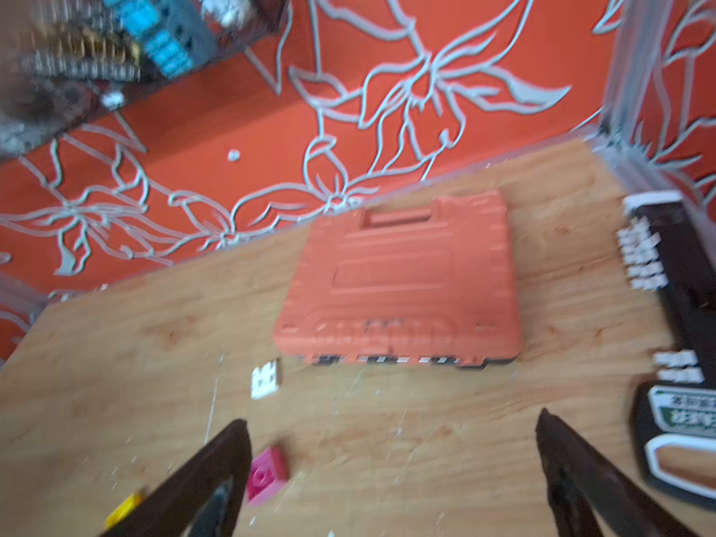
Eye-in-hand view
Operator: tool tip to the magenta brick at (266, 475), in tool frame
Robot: Head 12.7 centimetres to the left, 21.7 centimetres down and 11.2 centimetres forward.
